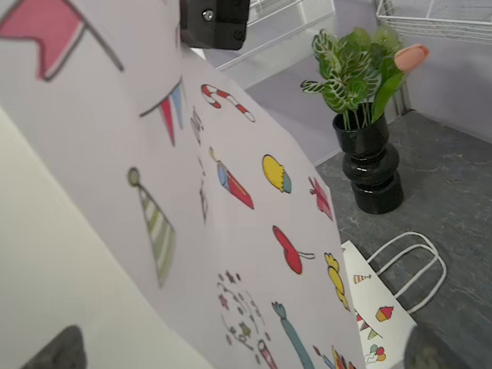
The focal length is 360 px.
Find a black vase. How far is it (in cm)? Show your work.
Position in the image: (371, 155)
Endpoints: (343, 168), (398, 155)
Apparent size = √((398 − 343)² + (168 − 155)²) = 57 px
Physical size ≈ 9.9 cm
Depth = focal length × physical size ÷ apparent size = 360 × 9.9 ÷ 57 = 62.5 cm
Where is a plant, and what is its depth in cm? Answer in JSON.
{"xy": [361, 73], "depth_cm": 56.4}
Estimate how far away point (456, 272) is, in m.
0.53
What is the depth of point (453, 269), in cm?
53.6
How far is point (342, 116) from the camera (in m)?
0.64
